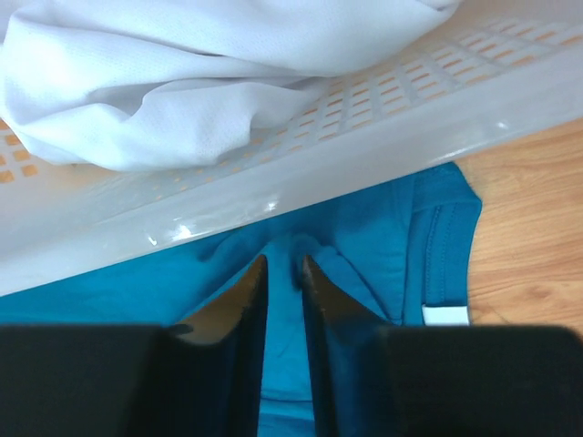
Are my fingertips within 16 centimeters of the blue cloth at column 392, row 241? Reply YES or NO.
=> YES
